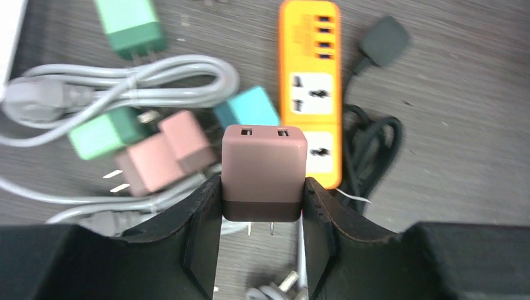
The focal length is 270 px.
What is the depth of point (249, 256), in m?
0.253
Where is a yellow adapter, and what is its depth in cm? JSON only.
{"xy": [310, 18], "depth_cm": 22.3}
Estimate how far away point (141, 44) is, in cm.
21.3
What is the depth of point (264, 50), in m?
0.249
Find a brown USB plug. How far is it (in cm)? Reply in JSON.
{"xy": [264, 149], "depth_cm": 12.2}
